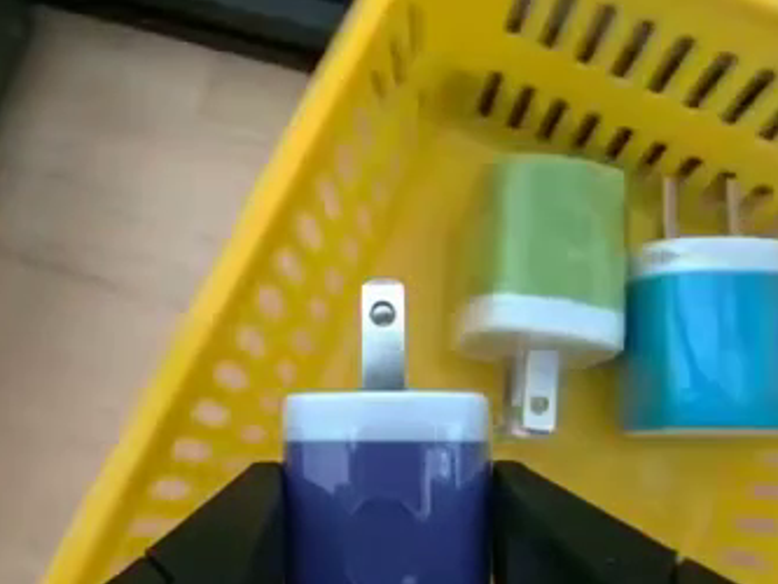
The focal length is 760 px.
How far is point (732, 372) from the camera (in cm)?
13.4
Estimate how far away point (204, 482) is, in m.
0.134
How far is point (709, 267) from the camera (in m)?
0.137
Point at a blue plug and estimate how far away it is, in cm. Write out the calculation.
Position in the image: (389, 515)
Edge pixels: (286, 468), (487, 468)
Size in pixels = 487 - 286 = 201 px
Physical size ≈ 2.8 cm
Depth = focal length · physical size / size in pixels = 760 · 2.8 / 201 = 10.6 cm
